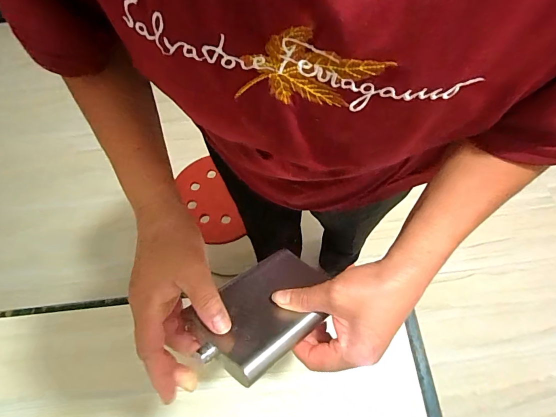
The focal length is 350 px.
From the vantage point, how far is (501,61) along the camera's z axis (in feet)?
0.58

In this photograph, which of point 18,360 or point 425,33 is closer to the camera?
point 425,33

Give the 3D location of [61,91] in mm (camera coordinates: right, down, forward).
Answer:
(-1301, -705, 2113)

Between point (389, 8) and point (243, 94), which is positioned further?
point (243, 94)

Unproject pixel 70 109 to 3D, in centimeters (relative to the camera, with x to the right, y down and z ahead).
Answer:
(-121.4, -58.1, 205.7)

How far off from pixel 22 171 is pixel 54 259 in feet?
1.90

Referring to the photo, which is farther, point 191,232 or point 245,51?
point 191,232

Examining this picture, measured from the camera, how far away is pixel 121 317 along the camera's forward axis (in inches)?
26.43

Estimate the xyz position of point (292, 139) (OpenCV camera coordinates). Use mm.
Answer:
(10, -48, 243)

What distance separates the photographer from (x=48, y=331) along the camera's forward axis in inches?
26.21

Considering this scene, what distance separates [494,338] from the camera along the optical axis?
1.17 meters

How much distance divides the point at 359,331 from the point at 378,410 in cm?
44.3

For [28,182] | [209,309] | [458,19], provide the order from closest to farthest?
[458,19] < [209,309] < [28,182]

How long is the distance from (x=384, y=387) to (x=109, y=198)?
1473mm

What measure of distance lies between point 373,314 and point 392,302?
0.02 meters

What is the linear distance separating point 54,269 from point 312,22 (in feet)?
5.36

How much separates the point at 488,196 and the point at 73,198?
171.2 cm

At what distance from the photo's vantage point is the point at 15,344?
65.6cm

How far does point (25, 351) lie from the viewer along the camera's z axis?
25.53 inches

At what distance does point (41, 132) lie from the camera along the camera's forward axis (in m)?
1.92

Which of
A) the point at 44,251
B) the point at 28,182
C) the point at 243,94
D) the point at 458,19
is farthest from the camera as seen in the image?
the point at 28,182

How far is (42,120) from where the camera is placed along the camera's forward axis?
1.95 m

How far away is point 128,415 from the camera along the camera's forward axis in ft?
1.98
